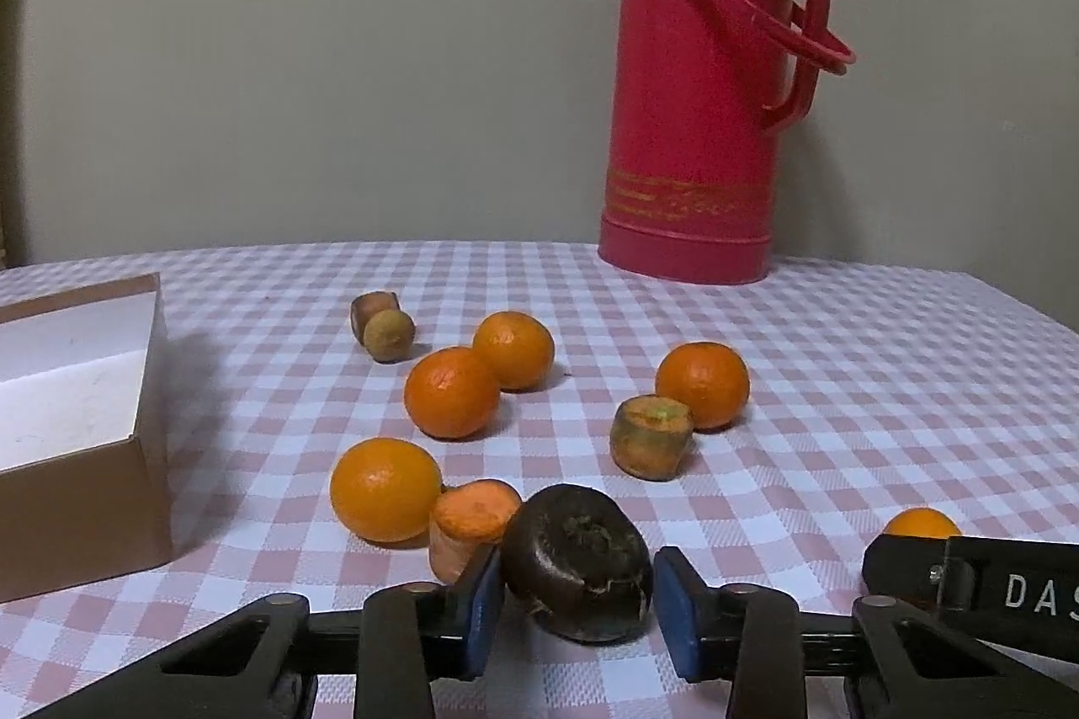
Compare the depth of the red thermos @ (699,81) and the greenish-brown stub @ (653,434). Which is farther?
The red thermos
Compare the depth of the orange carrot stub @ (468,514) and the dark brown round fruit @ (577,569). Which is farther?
The orange carrot stub
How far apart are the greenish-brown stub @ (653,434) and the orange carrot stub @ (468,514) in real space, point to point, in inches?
3.3 inches
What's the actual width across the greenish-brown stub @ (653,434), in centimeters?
3.0 centimeters
